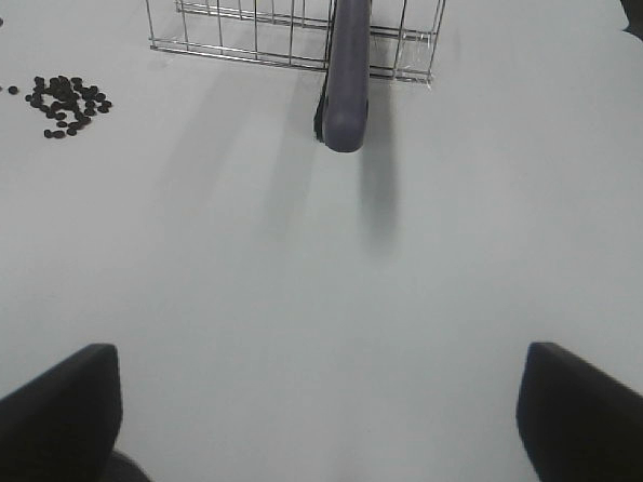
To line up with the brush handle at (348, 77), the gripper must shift right.
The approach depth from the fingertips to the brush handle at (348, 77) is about 25.2 cm.
